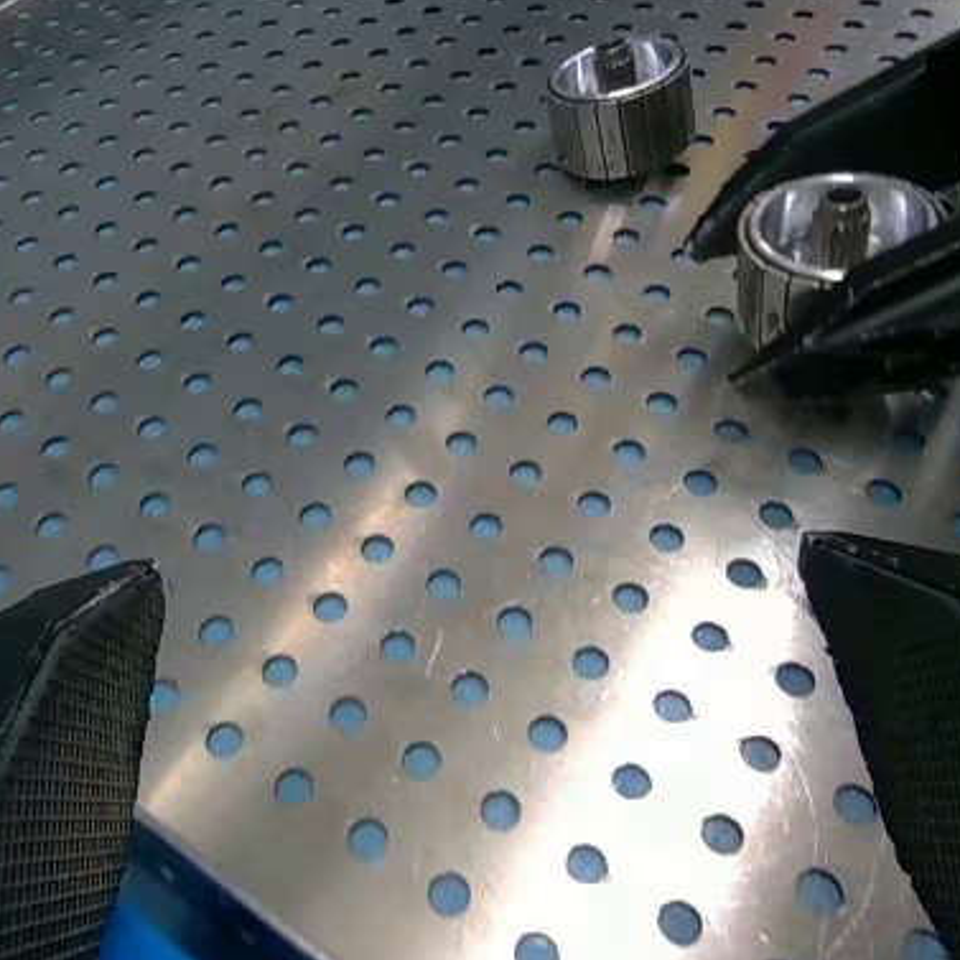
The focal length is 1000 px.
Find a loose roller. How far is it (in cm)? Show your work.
Position in the image: (622, 98)
Edges: (551, 123), (692, 102)
Apparent span = sqrt((692 - 551)**2 + (123 - 102)**2) = 143 px
Physical span ~ 3.6 cm
Distance from the camera = focal length * physical span / apparent span = 1000 * 3.6 / 143 = 25.2 cm
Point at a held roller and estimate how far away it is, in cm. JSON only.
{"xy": [836, 235], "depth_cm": 18.1}
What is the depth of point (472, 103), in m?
0.295
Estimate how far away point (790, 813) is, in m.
0.157
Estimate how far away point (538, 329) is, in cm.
23.2
